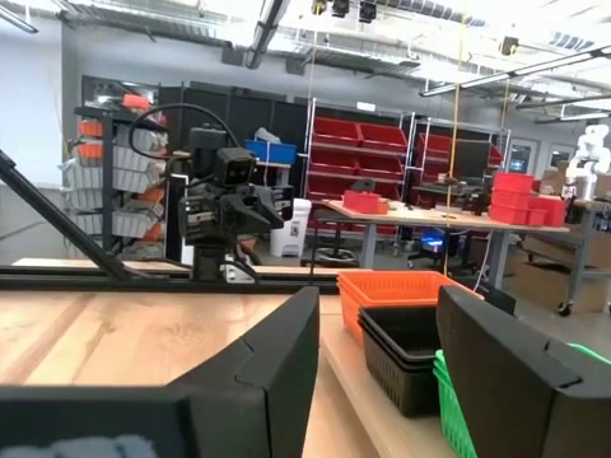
If you measured from the camera, would the surface at (122, 204) or the surface at (409, 242) be closer?
The surface at (122, 204)
Work out how much farther the surface at (466, 154) lies from the camera than the surface at (43, 199) does.
316cm
Would you say the surface at (7, 368) or the surface at (154, 205) is farther from the camera?
The surface at (154, 205)
For this image, determine the depth of the surface at (521, 186).
273cm
How far is it from the surface at (521, 186) over to the surface at (43, 199)?
281cm
